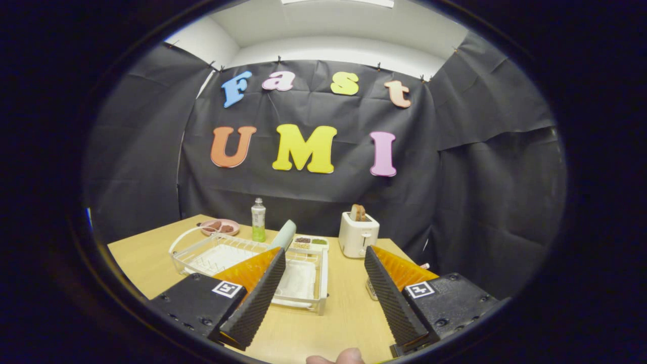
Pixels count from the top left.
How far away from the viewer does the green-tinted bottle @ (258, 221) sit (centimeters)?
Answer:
61.1 centimeters.
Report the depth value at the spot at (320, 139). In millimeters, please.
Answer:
840 millimeters.
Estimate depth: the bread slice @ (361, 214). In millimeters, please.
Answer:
612 millimeters.
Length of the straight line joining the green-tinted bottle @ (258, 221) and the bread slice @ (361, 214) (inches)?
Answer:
16.3 inches.
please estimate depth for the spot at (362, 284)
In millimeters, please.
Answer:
356 millimeters.
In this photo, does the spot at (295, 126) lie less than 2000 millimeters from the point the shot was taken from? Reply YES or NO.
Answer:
YES.
